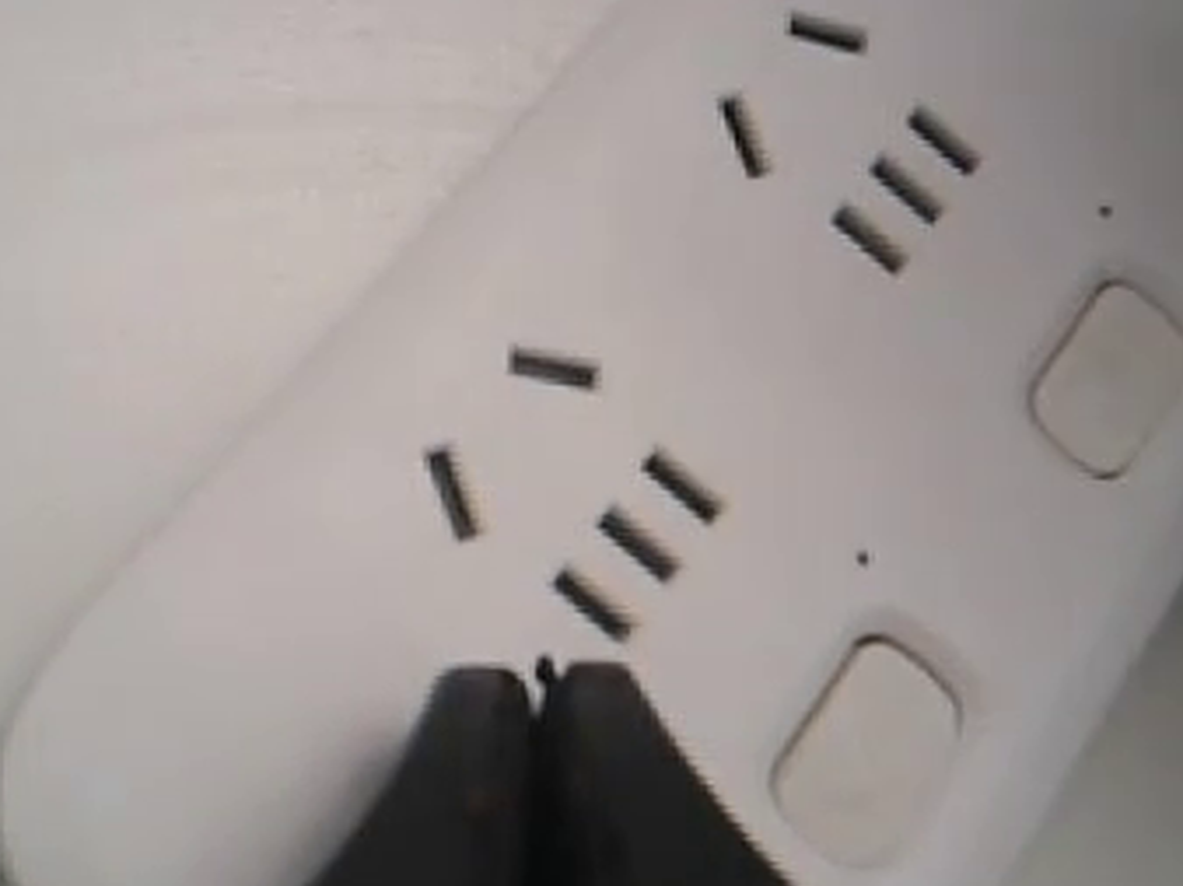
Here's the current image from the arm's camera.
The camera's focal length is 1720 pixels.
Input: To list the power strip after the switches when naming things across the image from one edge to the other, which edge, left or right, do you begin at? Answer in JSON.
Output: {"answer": "right"}
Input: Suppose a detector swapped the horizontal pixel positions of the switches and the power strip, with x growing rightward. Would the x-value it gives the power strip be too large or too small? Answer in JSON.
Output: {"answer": "too large"}
